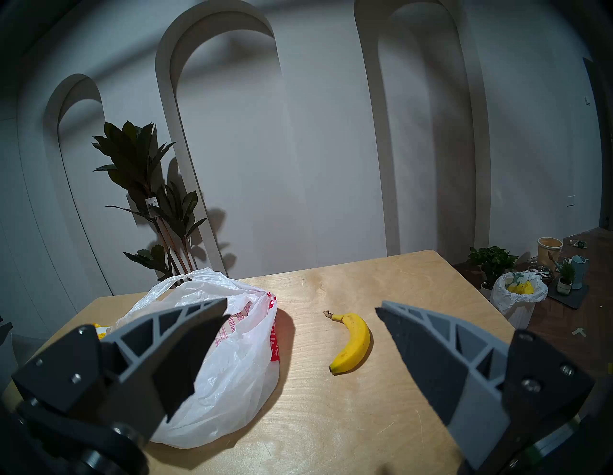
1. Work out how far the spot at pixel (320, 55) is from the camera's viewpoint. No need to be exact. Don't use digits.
Four feet
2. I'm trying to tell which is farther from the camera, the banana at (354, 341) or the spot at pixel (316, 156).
The spot at pixel (316, 156)
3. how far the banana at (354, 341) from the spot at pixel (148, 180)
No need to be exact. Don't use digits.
Five feet
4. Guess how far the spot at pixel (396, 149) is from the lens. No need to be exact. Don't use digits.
Five feet
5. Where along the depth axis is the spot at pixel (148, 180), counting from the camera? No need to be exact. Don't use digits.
Five feet
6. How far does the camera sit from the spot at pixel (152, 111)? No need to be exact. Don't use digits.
Five feet
